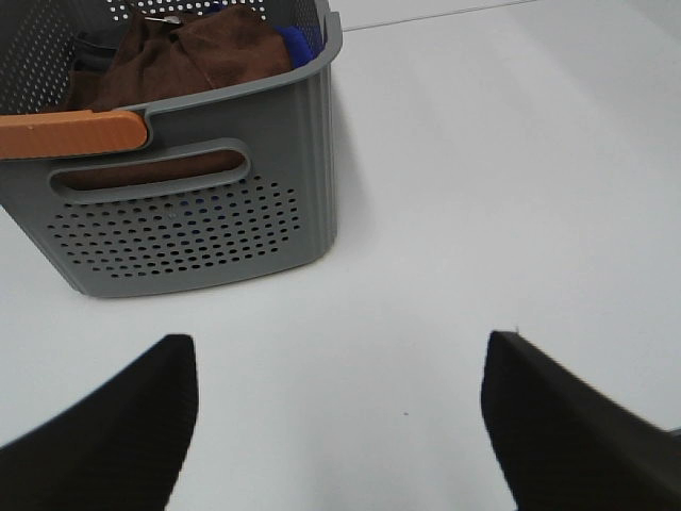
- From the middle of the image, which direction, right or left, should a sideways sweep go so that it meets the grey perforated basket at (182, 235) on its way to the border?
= left
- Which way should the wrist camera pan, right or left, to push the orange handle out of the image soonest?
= right
